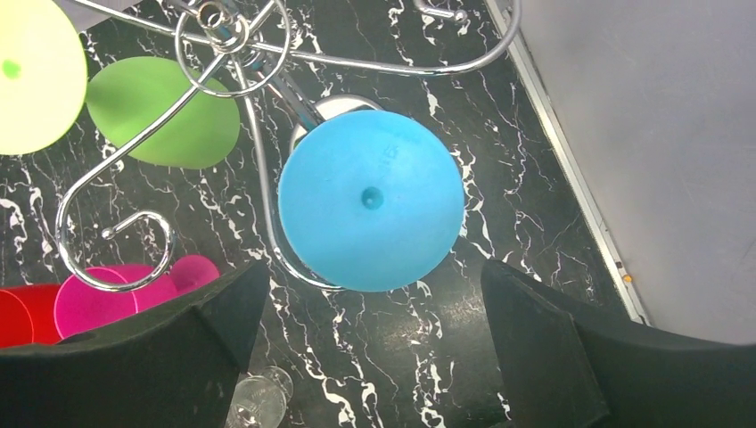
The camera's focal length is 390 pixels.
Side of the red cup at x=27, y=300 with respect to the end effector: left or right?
left

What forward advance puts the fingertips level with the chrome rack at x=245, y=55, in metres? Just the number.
0.095

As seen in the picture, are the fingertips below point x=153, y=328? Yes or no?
no

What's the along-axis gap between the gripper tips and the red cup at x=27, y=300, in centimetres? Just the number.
9.6

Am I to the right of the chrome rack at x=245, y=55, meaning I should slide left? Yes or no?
yes

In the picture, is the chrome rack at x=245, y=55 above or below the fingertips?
above

